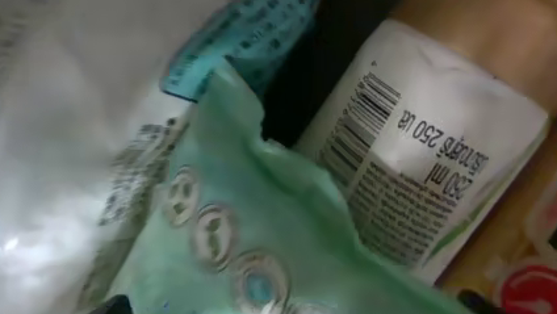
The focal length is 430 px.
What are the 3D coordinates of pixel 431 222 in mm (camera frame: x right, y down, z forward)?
(35, 15, 96)

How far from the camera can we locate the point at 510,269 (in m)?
0.096

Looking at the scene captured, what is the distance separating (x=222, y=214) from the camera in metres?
0.097

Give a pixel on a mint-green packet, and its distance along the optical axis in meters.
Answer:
(271, 277), 0.090 meters

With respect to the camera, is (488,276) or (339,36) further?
(339,36)

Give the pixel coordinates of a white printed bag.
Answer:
(20, 100)

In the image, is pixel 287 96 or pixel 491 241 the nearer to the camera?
pixel 491 241

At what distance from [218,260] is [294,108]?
0.218ft

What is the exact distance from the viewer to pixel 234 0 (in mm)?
106

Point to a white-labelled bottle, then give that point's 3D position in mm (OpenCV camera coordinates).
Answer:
[432,145], at (34, -3, 93)

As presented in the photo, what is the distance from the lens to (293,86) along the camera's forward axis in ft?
0.476

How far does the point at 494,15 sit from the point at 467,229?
0.048m

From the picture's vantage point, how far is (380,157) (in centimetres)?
9.7

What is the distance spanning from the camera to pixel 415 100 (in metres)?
0.094

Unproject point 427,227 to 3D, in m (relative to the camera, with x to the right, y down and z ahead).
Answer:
(0.034, 0.016, 0.096)

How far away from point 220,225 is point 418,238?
1.80 inches

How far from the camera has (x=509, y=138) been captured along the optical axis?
0.091 m

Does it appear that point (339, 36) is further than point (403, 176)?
Yes

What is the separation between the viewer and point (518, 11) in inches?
3.44

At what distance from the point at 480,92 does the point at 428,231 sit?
0.033 meters
